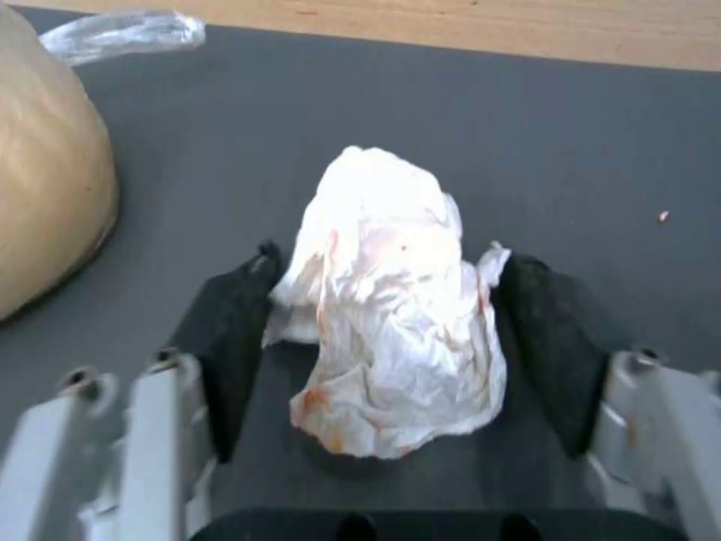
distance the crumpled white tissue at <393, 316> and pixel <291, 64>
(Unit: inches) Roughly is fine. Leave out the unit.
5

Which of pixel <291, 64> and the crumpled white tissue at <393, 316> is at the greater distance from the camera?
pixel <291, 64>

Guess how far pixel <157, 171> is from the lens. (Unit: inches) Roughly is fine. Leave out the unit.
5

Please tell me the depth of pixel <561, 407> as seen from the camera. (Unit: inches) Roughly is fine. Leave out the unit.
3

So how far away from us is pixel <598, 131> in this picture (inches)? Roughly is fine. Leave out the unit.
6

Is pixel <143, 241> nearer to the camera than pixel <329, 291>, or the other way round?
pixel <329, 291>

